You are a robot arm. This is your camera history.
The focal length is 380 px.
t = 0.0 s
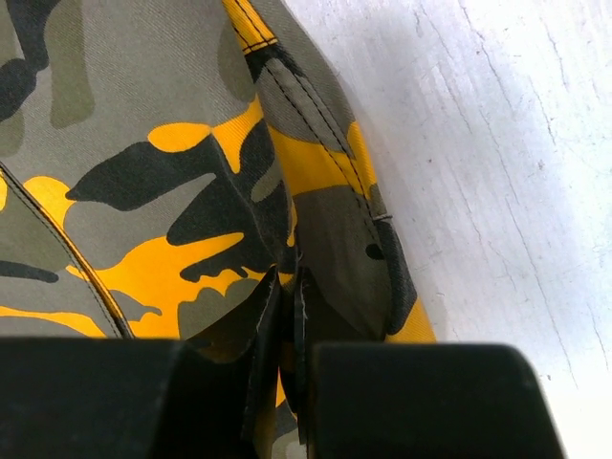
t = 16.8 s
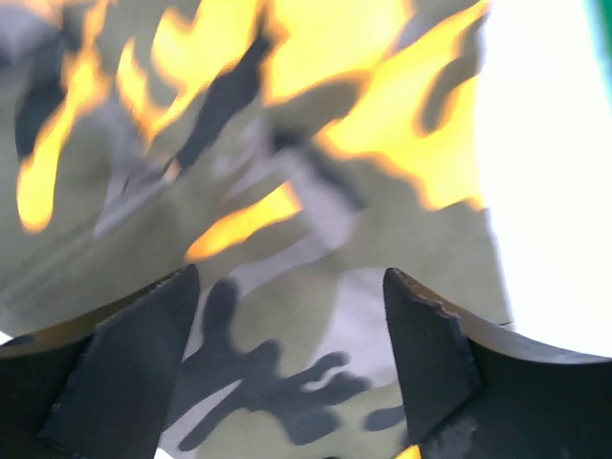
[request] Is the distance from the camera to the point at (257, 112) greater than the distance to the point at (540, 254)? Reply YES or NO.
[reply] NO.
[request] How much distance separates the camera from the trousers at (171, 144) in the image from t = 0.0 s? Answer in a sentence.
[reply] Relative to the camera, the trousers at (171, 144) in the image from t = 0.0 s sits at a depth of 5.3 inches.
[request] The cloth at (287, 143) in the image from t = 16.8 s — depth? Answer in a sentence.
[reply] The distance between the lens and the cloth at (287, 143) in the image from t = 16.8 s is 7.1 inches.
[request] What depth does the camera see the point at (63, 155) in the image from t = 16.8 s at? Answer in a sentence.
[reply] The estimated depth of the point at (63, 155) in the image from t = 16.8 s from the camera is 5.9 inches.
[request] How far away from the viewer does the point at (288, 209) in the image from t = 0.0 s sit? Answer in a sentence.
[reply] The z-distance from the camera to the point at (288, 209) in the image from t = 0.0 s is 5.1 inches.
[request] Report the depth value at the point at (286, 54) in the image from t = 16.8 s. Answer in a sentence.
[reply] The point at (286, 54) in the image from t = 16.8 s is at a depth of 6.8 inches.
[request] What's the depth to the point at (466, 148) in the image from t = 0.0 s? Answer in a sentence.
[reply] The camera depth at the point at (466, 148) in the image from t = 0.0 s is 5.1 inches.
